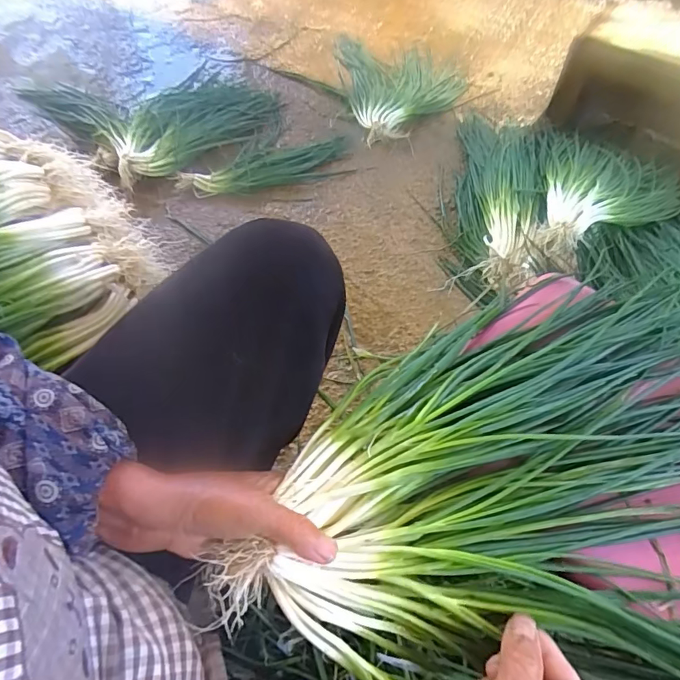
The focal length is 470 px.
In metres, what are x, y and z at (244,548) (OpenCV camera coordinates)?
(-0.061, 0.134, 0.300)

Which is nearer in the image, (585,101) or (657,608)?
(657,608)

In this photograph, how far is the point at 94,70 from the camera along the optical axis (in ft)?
3.672

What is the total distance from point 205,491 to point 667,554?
0.318 m

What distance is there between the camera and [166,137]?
0.954 metres

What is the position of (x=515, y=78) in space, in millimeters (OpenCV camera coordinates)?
(410, -611, 1089)

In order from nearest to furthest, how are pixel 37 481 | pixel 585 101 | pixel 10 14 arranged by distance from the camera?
pixel 37 481, pixel 585 101, pixel 10 14

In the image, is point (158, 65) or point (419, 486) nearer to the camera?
point (419, 486)

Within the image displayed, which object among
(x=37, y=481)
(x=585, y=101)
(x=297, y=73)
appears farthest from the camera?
(x=297, y=73)

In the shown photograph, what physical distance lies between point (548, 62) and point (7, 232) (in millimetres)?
1184

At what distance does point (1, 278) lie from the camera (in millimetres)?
460

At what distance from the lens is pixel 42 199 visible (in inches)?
20.63

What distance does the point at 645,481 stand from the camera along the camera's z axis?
1.069 ft

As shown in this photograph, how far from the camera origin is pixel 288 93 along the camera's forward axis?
1.076 m

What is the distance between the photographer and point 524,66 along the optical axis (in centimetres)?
111.3

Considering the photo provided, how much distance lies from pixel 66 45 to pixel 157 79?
29.3 cm

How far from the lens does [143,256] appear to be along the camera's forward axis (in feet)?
1.743

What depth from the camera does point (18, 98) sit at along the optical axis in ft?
3.563

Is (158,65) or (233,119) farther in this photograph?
(158,65)

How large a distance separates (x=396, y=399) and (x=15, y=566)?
0.243m

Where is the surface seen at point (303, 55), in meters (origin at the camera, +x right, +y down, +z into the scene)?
(-0.088, -0.687, 1.127)

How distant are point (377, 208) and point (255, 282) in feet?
2.025

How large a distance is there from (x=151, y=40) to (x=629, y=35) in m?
1.094
